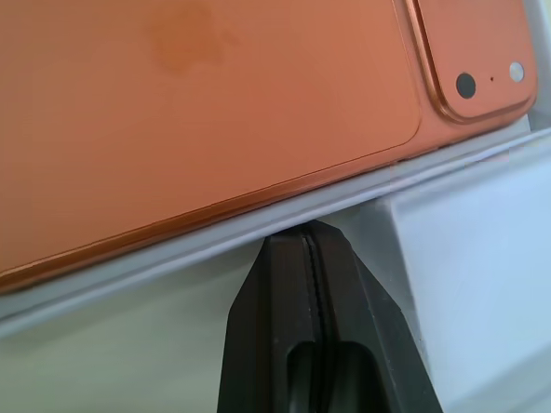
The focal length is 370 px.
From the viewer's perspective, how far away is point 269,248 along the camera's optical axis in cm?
7.7

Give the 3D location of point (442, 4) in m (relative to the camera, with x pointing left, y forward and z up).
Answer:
(-0.043, 0.095, 0.052)

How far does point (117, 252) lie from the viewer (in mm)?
71

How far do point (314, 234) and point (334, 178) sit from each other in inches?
0.54

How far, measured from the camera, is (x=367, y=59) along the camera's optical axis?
87mm

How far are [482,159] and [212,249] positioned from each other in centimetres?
8.0

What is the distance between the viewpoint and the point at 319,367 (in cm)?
6.1

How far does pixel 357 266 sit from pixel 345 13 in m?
0.058

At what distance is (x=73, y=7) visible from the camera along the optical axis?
0.227ft

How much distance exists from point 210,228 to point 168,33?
0.041 metres

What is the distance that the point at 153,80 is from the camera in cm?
7.3

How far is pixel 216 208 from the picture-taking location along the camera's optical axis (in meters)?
0.075

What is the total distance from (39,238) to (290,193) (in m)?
0.050

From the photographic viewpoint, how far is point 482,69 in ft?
0.324

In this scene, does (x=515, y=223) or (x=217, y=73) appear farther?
(x=515, y=223)

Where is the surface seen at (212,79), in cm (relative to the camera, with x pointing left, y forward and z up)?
(1.3, 7.6, 2.6)

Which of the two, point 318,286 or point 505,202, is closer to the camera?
point 318,286

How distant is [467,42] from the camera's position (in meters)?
0.097

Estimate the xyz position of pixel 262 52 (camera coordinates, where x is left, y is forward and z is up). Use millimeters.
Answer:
(3, 79, 33)
